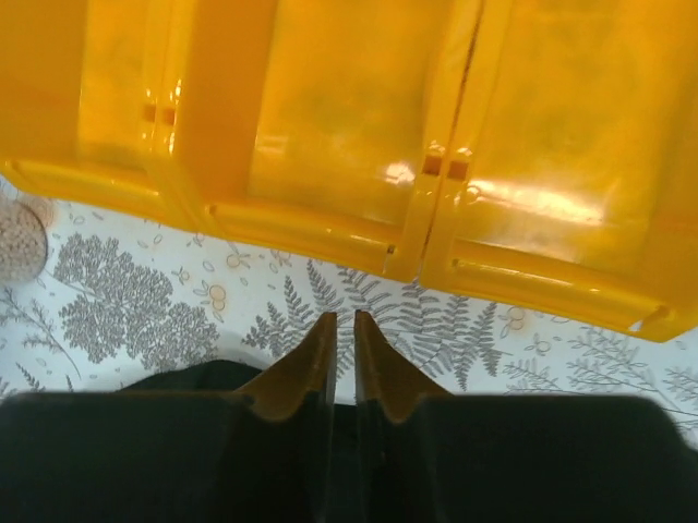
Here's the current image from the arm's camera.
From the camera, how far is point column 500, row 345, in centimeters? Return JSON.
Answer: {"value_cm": 24.5}
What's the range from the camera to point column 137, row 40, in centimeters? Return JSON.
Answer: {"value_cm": 25.5}
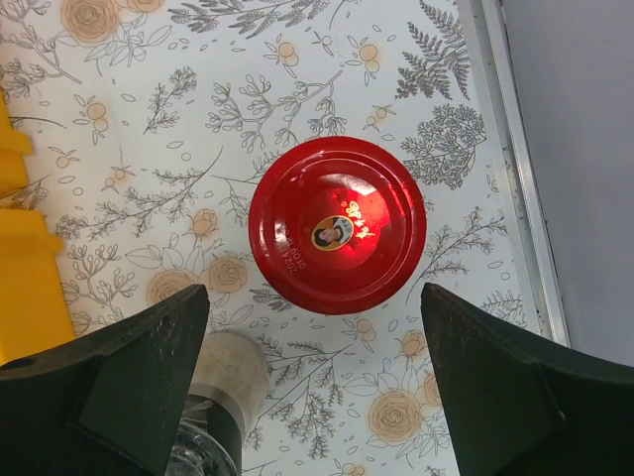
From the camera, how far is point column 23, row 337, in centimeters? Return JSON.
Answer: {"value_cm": 21.8}
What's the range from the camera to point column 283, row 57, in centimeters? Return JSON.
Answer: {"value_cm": 27.0}
